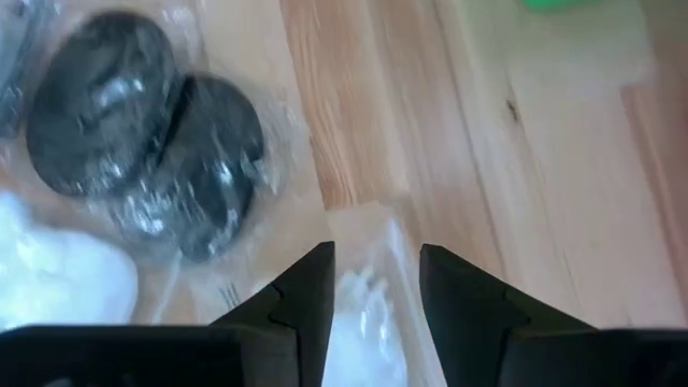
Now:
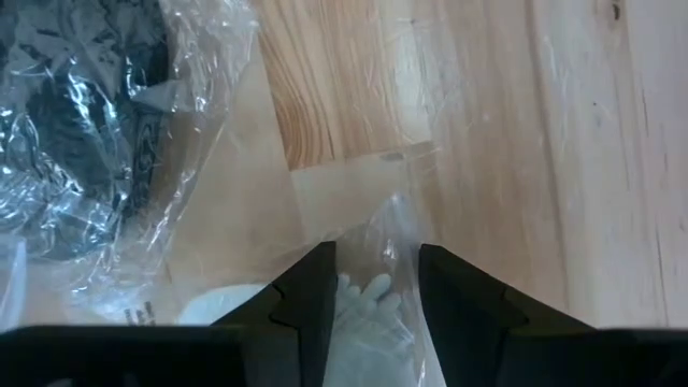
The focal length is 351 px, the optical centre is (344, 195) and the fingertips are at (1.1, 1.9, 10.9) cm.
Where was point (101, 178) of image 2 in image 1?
[223, 216]
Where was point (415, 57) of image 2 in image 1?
[399, 146]
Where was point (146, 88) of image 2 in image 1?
[250, 166]
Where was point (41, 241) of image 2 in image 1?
[187, 250]
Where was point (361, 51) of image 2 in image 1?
[367, 144]
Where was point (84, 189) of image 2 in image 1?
[213, 222]
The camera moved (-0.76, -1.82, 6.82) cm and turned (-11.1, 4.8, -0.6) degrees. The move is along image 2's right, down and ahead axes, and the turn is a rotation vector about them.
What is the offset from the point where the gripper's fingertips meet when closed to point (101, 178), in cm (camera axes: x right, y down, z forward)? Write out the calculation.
In image 1: (223, 216)
Lens distortion: small
Without the rotation = (223, 216) rotated by (11.1, -4.8, 0.6) degrees = (188, 146)
Parallax in x = 188 - 101 = 87 px
Pixels from centre = 188 - 344 = -156 px
Depth = (focal length * move right - pixels from centre * move ahead) / parallax = (351 * (-0.76) - (-156) * 6.82) / 87 = (-266.76 - (-1063.92)) / 87 = 797.16 / 87 = 9.2 cm
Right of the camera = (x - centre x) * depth / focal length = (101 - 344) * 9.2 / 351 = -6.4 cm
Down from the camera = (y - centre y) * depth / focal length = (178 - 195) * 9.2 / 351 = -0.4 cm
Offset = (right, down, depth) - fingertips = (-6.4, -0.4, 9.2) - (1.1, 1.9, 10.9) = (-7.5, -2.3, -1.7) cm
Between the fingers? no
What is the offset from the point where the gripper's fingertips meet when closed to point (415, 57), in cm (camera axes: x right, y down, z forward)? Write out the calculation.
In image 1: (399, 146)
Lens distortion: small
Without the rotation = (399, 146) rotated by (11.1, -4.8, 0.6) degrees = (372, 75)
Parallax in x = 372 - 415 = -43 px
Pixels from centre = 372 - 344 = 28 px
Depth = (focal length * move right - pixels from centre * move ahead) / parallax = (351 * (-0.76) - 28 * 6.82) / (-43) = (-266.76 - 190.96) / (-43) = -457.72 / (-43) = 10.6 cm
Right of the camera = (x - centre x) * depth / focal length = (415 - 344) * 10.6 / 351 = 2.1 cm
Down from the camera = (y - centre y) * depth / focal length = (57 - 195) * 10.6 / 351 = -4.2 cm
Offset = (right, down, depth) - fingertips = (2.1, -4.2, 10.6) - (1.1, 1.9, 10.9) = (1.0, -6.1, -0.3) cm
Between the fingers? no
